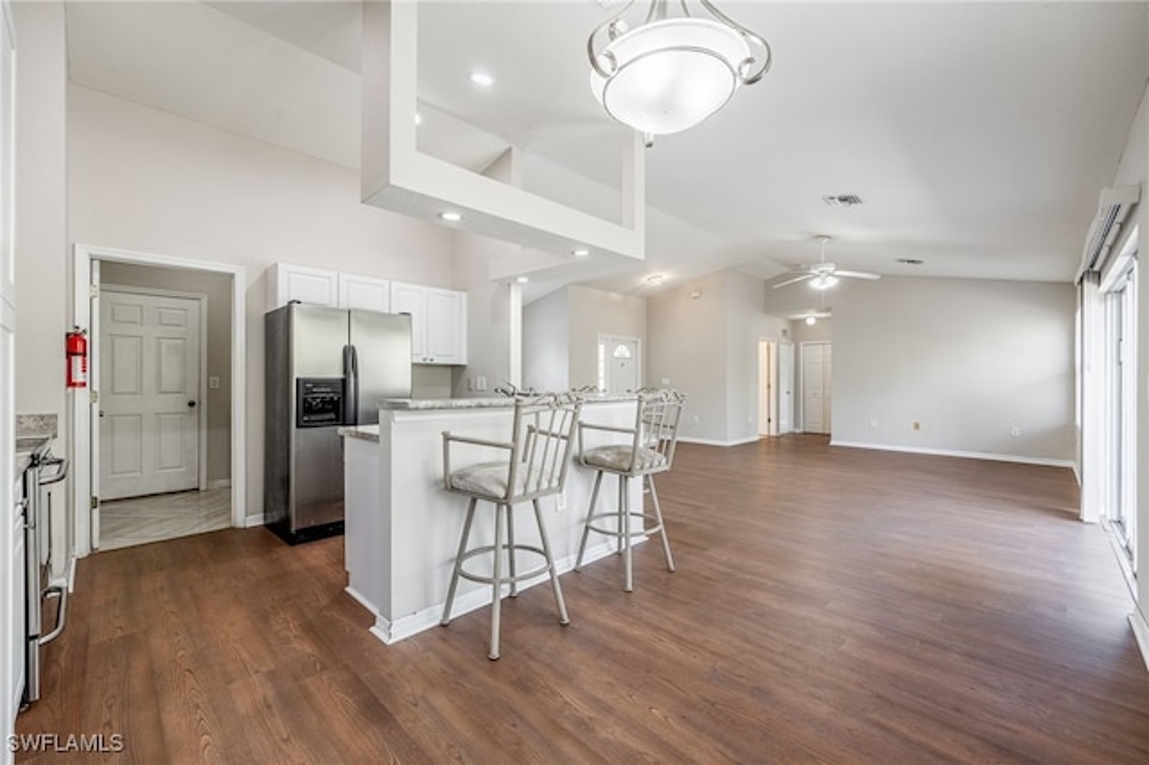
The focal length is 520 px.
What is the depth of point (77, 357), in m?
2.808
